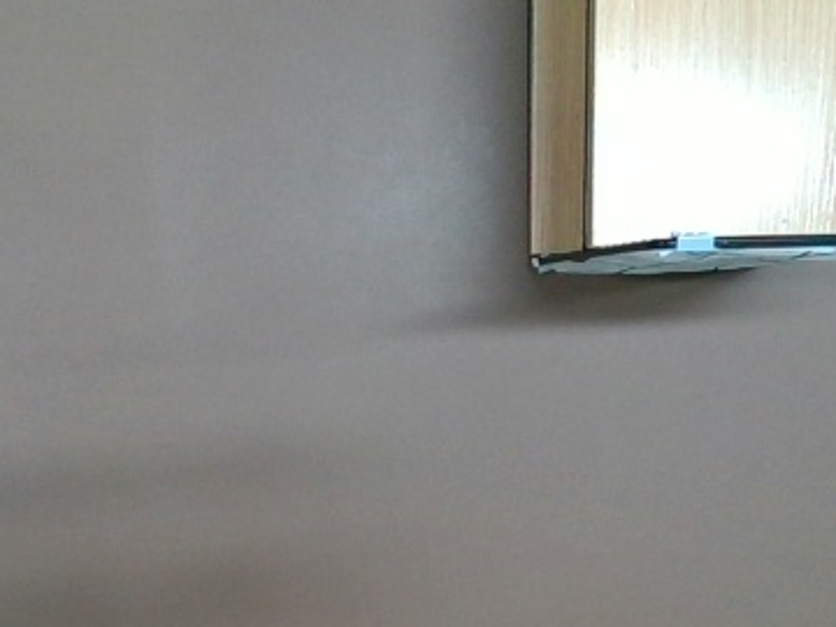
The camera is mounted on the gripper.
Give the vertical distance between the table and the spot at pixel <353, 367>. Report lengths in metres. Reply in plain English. Relative to the table, the height of the spot at pixel <353, 367> is 0.000 metres.
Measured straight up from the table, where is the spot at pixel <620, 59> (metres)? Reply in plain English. Relative to the table, the height of the spot at pixel <620, 59> is 0.161 metres.
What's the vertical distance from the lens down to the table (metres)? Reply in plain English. The camera is 0.624 metres above the table.
